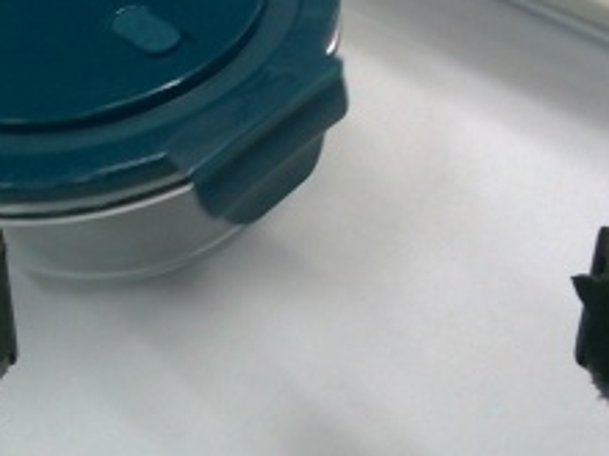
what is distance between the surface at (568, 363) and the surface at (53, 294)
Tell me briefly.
Approximately 15.5 cm.
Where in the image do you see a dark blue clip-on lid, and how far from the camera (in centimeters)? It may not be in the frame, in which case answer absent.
(73, 20), 15.7 cm
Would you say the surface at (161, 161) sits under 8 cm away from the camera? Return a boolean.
False
